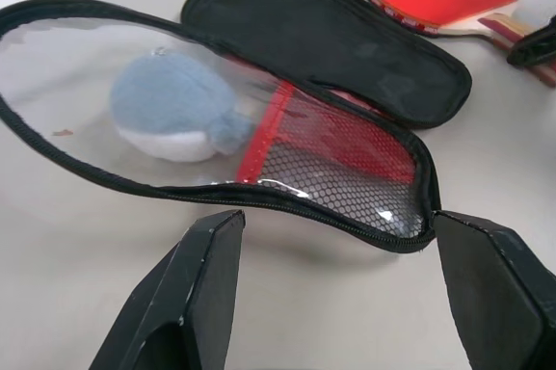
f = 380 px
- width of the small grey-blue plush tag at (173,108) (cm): 8.3
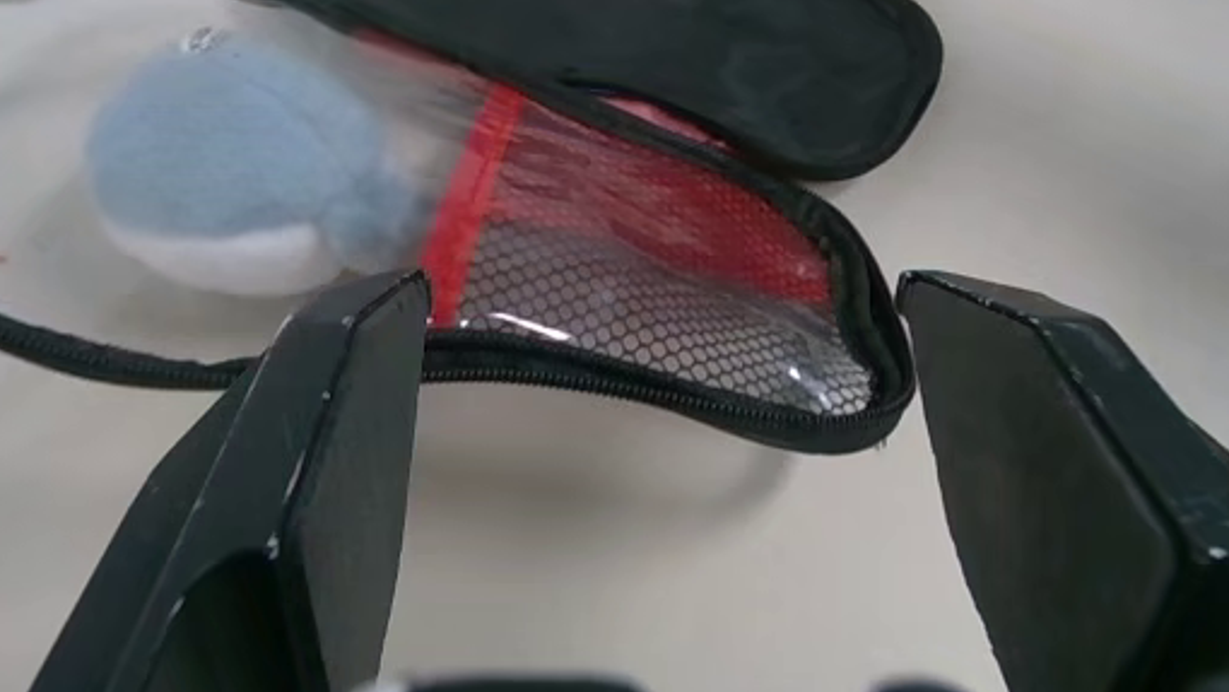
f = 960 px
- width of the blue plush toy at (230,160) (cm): 8.3
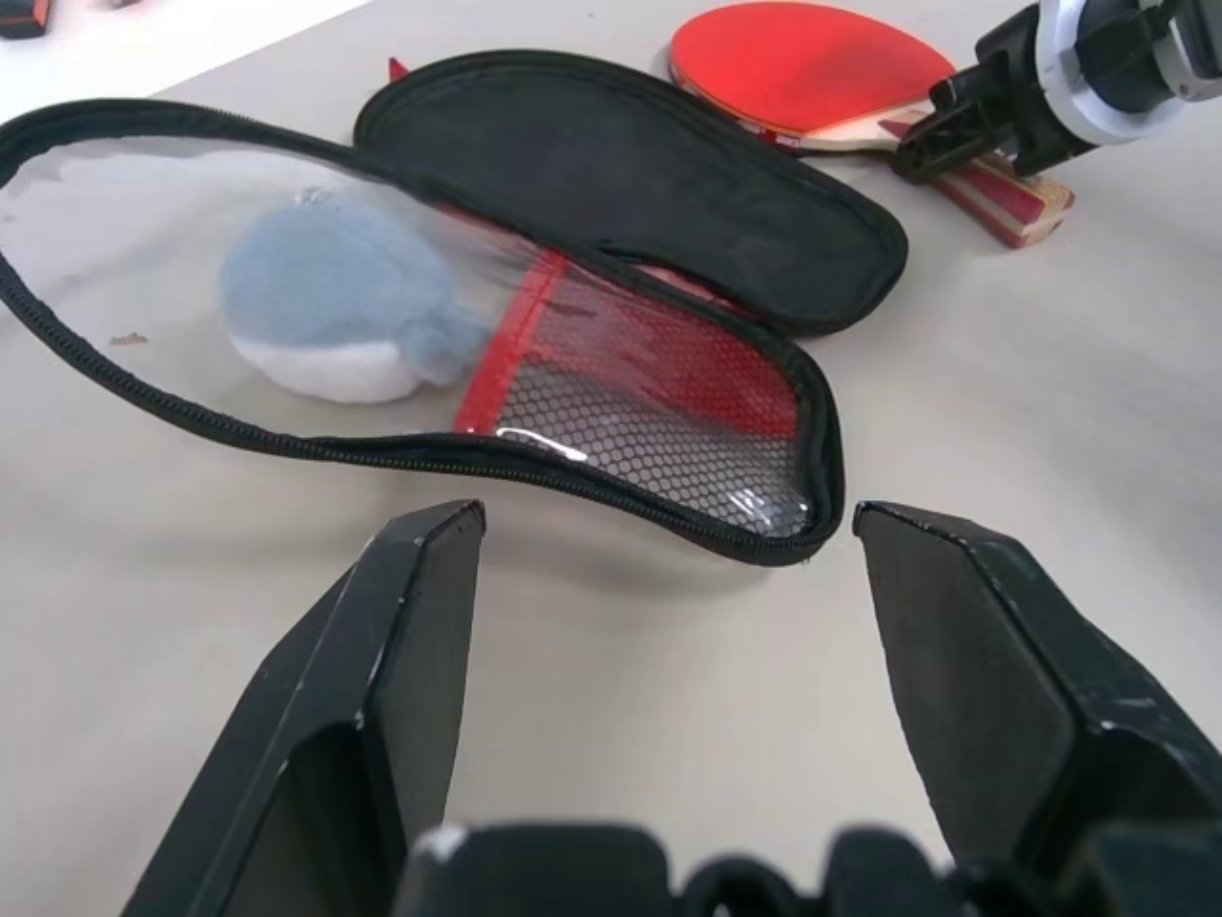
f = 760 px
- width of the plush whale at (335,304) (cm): 8.0
